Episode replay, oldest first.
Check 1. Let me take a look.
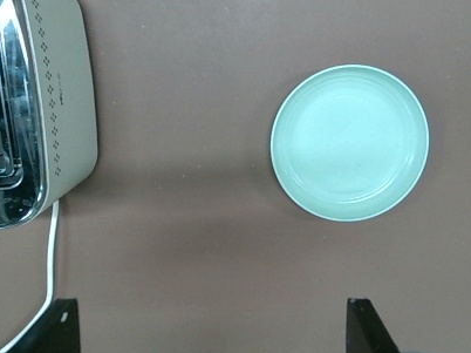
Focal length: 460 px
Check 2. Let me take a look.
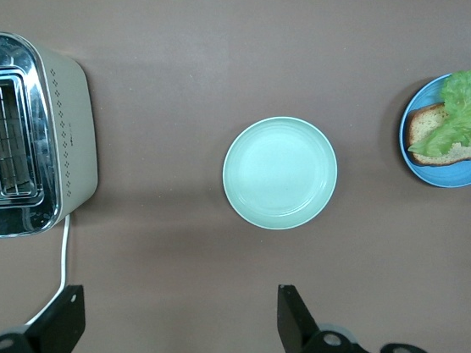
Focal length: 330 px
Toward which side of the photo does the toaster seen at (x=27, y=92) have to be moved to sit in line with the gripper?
Right.
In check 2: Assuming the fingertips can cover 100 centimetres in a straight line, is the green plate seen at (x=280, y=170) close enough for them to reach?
Yes.
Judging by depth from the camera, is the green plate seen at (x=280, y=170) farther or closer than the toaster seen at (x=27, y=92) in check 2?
Farther.
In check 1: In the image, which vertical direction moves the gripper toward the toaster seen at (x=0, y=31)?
Up.
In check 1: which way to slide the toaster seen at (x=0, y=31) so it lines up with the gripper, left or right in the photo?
Right.
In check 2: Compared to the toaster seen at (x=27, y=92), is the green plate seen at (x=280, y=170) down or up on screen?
Down.
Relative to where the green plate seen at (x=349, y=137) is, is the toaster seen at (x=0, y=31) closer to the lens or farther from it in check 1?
Closer.
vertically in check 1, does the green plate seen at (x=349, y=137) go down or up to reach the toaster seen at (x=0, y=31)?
Up.
